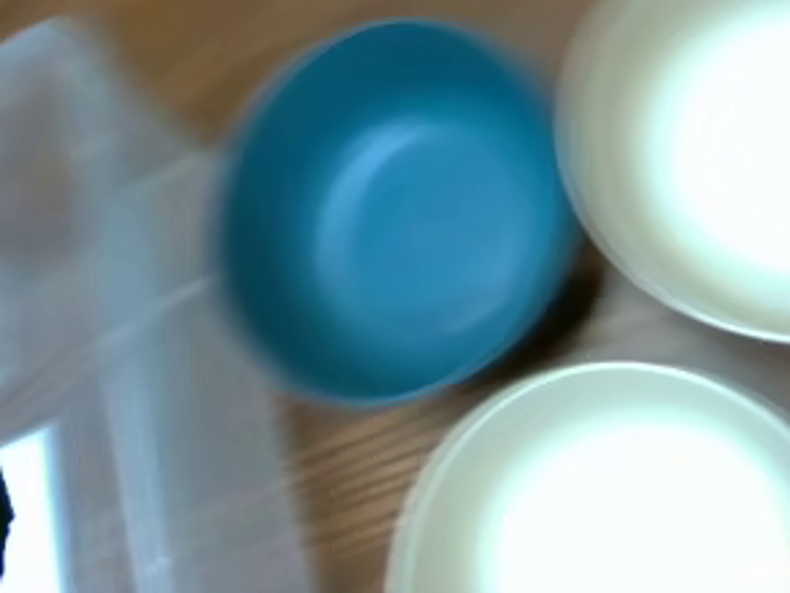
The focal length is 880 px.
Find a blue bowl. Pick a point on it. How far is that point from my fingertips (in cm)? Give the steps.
Where the fingertips would meet: at (406, 498), depth ≈ 9.5 cm
Blue bowl: at (401, 234), depth ≈ 42.8 cm
Forward = object depth - fingertip depth = 42.8 - 9.5 = 33.3 cm
Right of the fingertips ≈ -0.3 cm
Down from the fingertips ≈ -0.6 cm
Distance = √(forward² + right² + down²) = √(33.3² + (-0.3)² + (-0.6)²) = 33.3 cm
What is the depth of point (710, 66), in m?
0.38
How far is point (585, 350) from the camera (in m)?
0.38
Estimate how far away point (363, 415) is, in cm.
41.5
